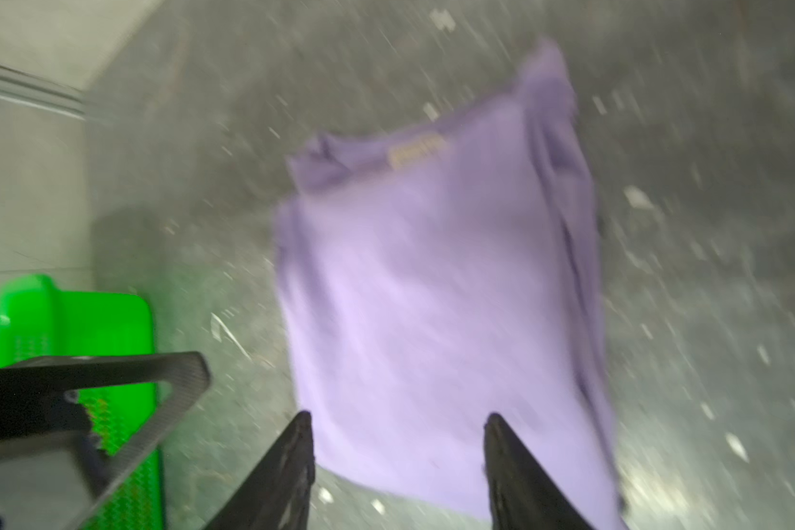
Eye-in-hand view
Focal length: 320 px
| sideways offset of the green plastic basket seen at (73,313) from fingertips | 33.1 centimeters left. |
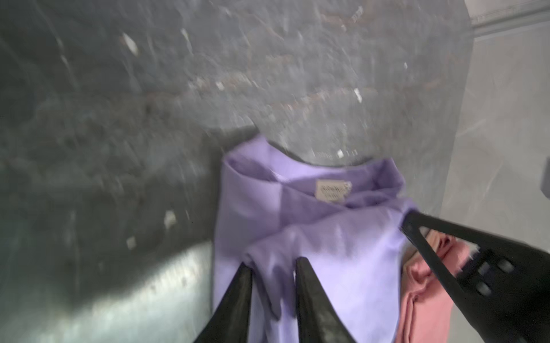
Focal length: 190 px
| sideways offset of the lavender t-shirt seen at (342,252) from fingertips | 4.5 centimeters right. |
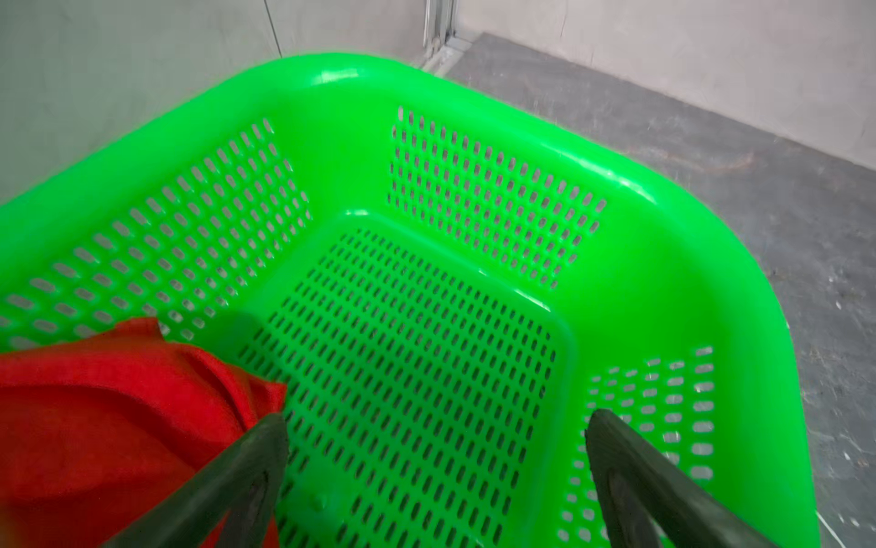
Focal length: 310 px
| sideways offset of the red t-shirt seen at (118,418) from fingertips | 11.4 centimeters left. |
